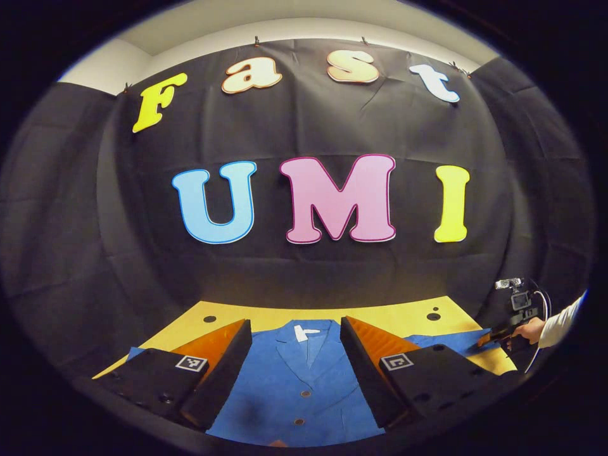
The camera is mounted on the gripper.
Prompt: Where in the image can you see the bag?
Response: I can't find the bag in this picture.

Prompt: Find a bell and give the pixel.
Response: The camera can't see the bell from here.

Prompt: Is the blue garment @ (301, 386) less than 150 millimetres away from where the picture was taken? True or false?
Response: false

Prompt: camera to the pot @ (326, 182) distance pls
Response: This photo doesn't show any pot.

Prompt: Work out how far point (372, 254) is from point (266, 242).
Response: Around 360 millimetres, point to point.

